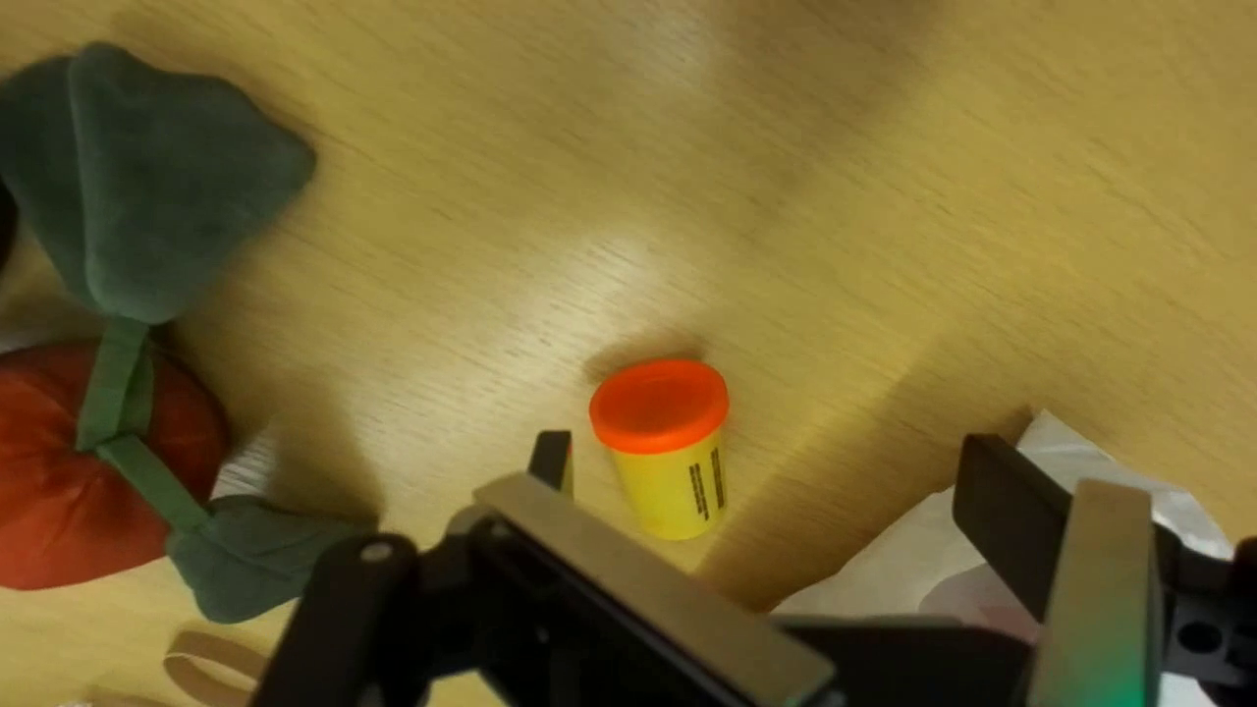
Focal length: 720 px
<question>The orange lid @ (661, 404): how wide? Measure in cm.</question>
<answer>4.9</answer>
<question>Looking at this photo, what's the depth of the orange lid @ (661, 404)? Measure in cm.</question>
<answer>25.9</answer>
